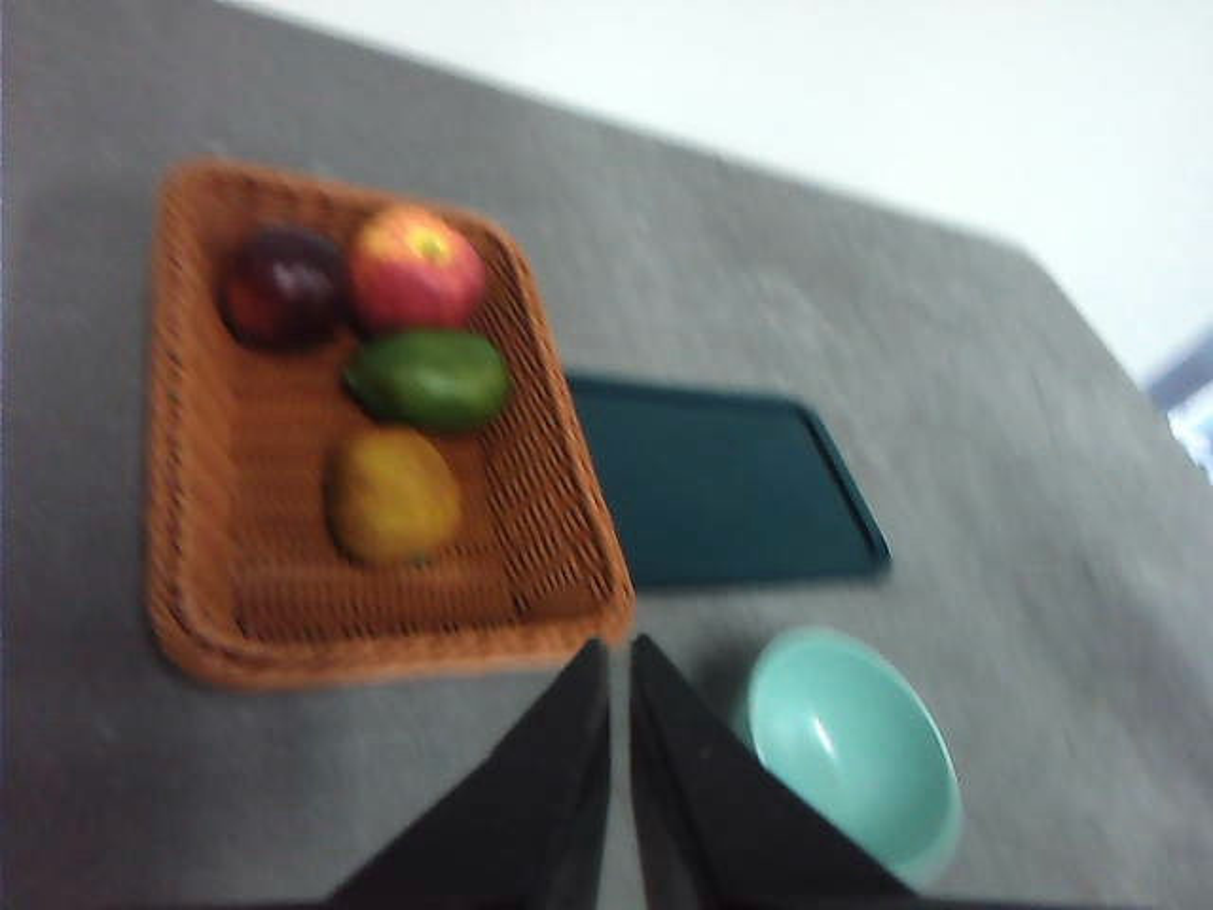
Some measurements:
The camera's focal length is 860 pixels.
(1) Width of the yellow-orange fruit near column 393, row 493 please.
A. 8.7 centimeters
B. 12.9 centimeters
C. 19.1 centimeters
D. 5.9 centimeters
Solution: D
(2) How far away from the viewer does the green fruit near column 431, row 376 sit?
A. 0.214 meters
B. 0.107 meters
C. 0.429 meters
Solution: C
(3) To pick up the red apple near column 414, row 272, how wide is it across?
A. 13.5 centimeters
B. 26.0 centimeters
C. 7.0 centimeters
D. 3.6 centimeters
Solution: C
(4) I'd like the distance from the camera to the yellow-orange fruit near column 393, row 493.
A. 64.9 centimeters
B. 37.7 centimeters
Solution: B
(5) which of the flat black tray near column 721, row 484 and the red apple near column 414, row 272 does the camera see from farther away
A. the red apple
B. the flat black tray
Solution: B
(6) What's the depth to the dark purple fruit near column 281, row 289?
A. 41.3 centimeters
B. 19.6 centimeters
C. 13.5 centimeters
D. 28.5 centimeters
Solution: A
